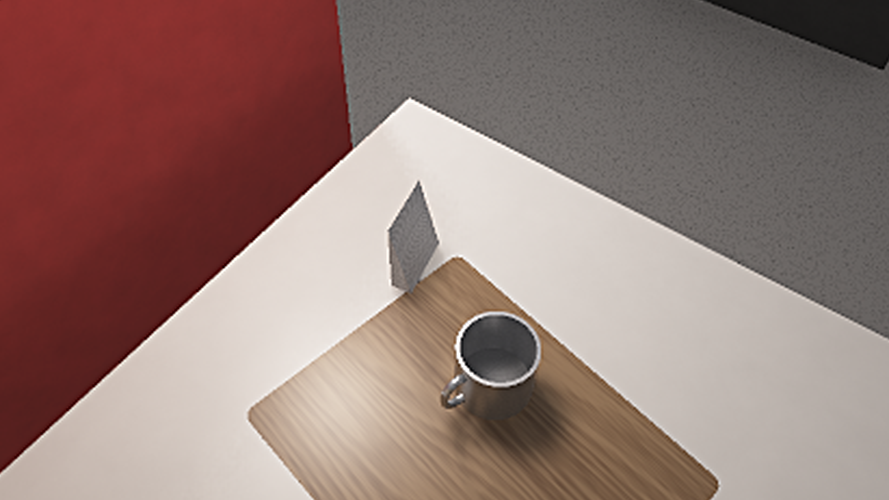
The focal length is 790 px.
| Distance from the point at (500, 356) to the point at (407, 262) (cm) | 16.1 |
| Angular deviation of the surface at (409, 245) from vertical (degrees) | 14 |
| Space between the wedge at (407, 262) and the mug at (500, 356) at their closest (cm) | 11.3 |
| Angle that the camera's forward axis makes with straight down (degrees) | 37 |
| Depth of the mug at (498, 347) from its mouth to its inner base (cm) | 7.4 |
